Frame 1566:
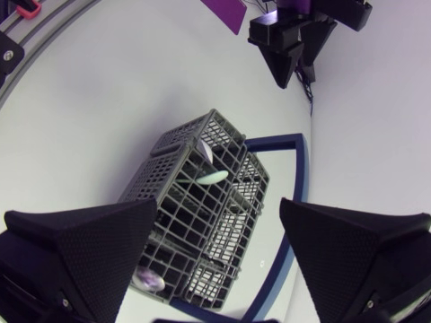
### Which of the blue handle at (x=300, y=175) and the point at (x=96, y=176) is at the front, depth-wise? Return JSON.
{"estimate": "blue handle at (x=300, y=175)"}

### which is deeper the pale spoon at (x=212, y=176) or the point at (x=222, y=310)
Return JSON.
{"estimate": "point at (x=222, y=310)"}

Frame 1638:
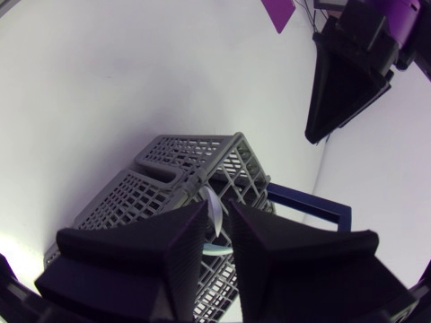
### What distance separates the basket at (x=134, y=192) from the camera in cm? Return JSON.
{"estimate_cm": 16.1}

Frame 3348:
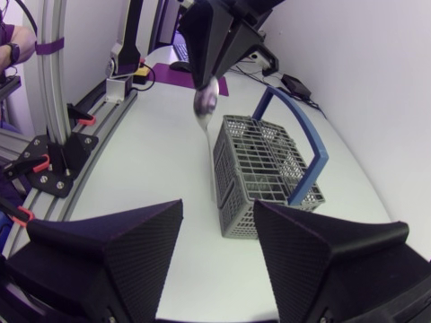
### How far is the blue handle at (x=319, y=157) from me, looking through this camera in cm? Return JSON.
{"estimate_cm": 22.4}

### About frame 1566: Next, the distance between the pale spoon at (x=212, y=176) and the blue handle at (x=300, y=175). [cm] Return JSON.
{"estimate_cm": 8.8}

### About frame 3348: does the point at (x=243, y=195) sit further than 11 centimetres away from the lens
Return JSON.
{"estimate": true}

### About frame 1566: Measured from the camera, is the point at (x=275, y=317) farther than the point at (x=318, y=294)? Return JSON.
{"estimate": true}

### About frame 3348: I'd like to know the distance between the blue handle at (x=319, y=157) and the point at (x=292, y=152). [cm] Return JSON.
{"estimate_cm": 15.0}

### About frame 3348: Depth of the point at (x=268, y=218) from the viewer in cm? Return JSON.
{"estimate_cm": 9.5}

